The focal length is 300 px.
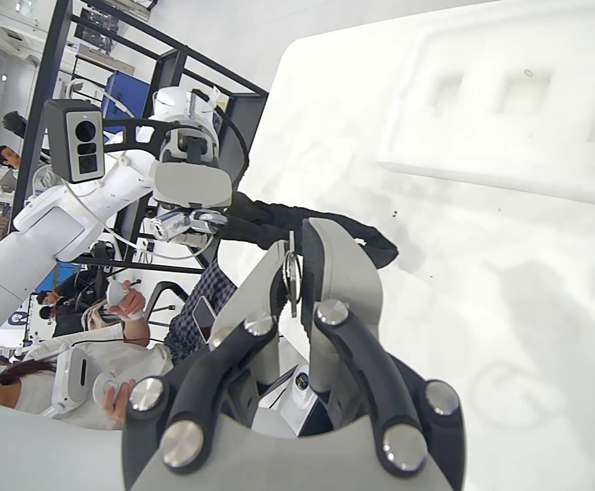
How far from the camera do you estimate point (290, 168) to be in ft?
2.055

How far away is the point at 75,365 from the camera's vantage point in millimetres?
723

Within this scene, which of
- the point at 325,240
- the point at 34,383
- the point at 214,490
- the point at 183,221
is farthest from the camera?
the point at 34,383

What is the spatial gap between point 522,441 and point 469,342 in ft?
0.355

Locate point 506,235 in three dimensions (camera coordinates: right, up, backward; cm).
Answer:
(23.8, 1.1, -32.3)

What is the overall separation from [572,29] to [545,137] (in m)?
0.119

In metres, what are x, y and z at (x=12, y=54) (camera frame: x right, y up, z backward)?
(-4.609, 3.065, -4.424)

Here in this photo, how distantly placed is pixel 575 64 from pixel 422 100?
0.549ft

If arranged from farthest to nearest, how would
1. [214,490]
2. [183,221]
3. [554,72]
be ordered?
[554,72] → [183,221] → [214,490]

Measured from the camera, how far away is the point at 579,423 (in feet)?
0.827

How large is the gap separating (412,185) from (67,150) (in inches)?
15.65

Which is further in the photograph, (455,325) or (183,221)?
(455,325)

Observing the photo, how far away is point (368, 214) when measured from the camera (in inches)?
18.50

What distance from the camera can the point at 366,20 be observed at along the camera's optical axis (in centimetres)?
127.9

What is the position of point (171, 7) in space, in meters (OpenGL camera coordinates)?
(-1.823, 3.419, -4.074)

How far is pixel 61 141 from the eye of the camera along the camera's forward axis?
240 millimetres

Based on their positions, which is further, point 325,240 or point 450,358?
point 450,358

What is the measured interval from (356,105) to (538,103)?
0.287 metres

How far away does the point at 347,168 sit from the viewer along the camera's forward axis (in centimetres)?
51.3

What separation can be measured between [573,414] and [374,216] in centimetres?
32.6

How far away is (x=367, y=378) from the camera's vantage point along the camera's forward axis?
6.8cm

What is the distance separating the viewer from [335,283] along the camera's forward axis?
0.097 m

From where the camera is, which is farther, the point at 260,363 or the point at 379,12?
the point at 379,12
